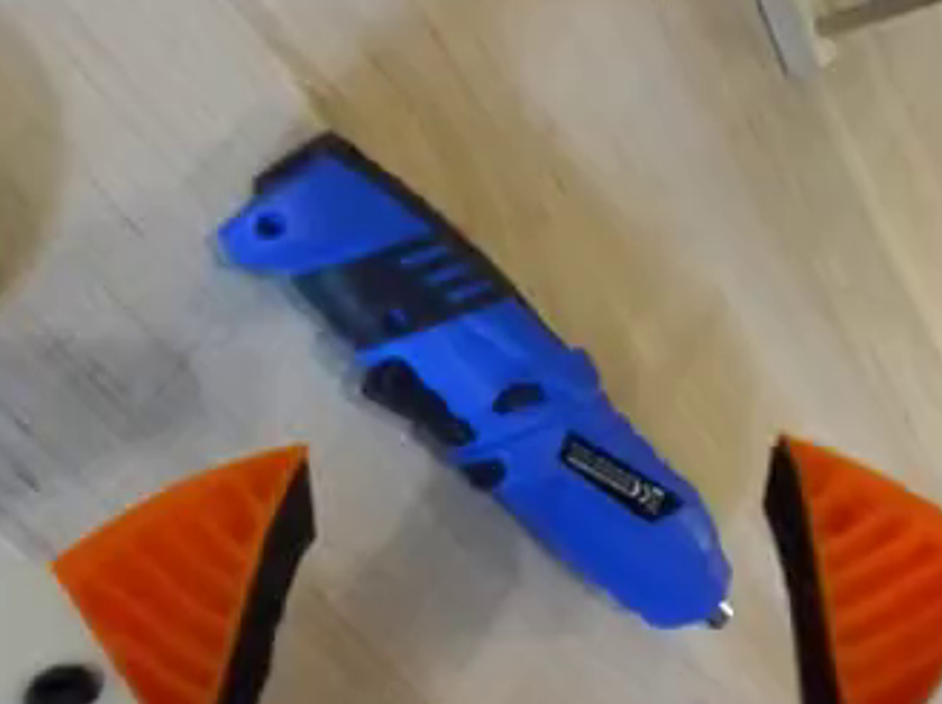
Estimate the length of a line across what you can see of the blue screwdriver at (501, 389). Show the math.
Physical size ≈ 4.6 cm
Edge pixels: (440, 451), (555, 336)
Apparent size = √((555 - 440)² + (451 - 336)²) = 163 px
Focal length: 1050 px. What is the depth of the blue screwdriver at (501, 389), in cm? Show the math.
Depth = focal length × physical size / apparent size = 1050 × 4.6 / 163 = 29.6 cm
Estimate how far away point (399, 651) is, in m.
0.32
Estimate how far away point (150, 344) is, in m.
0.27
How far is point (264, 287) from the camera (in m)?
0.29
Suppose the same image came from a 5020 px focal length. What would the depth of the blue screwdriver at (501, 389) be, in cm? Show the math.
Depth = focal length × physical size / apparent size = 5020 × 4.6 / 163 = 141.7 cm
